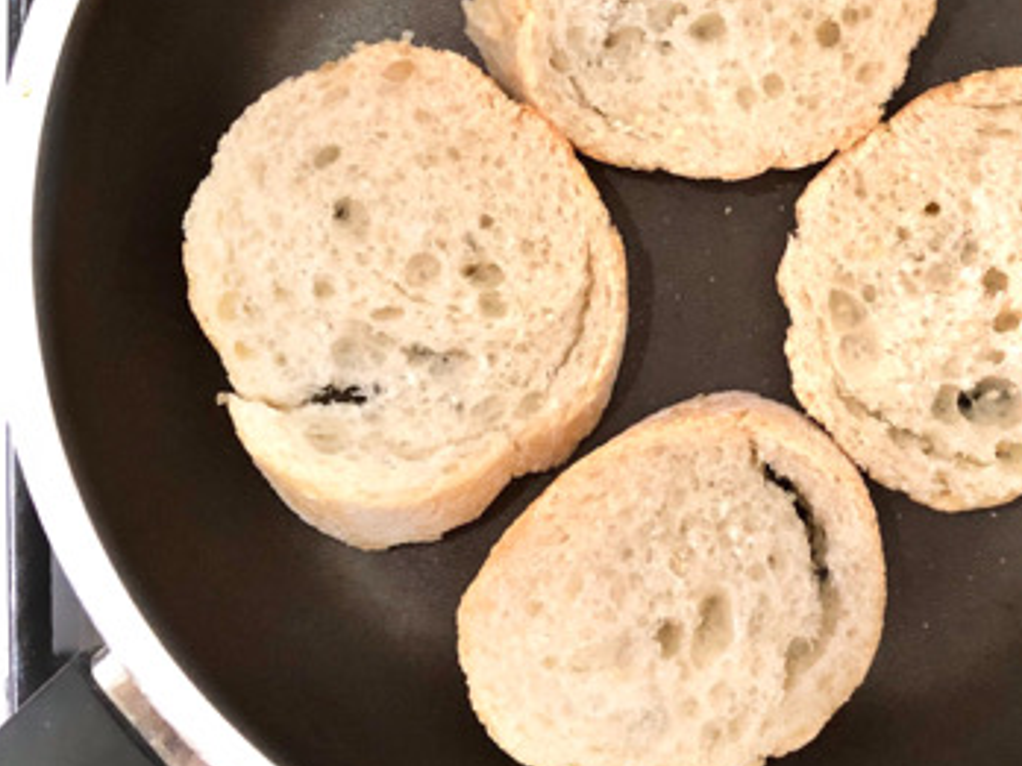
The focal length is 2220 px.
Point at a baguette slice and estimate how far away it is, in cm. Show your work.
Pixel: (403, 294)
Opposite edges: (362, 48), (439, 535)
Size in the image = √((439 - 362)² + (535 - 48)²) = 493 px
True size ≈ 8.4 cm
Depth = focal length · true size / size in the image = 2220 · 8.4 / 493 = 37.8 cm
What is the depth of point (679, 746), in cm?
37.2
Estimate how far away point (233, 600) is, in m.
0.378
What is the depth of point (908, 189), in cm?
38.6
